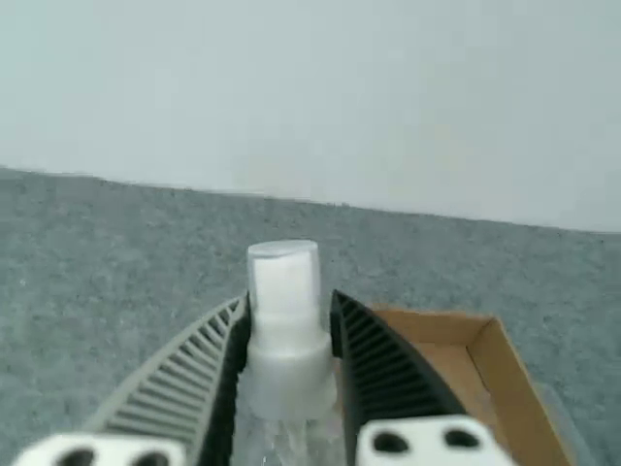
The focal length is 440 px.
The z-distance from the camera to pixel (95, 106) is 46.2cm.
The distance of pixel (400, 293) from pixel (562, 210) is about 30.9cm.
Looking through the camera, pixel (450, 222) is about 53.2cm away.
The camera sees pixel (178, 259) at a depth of 39.9cm.
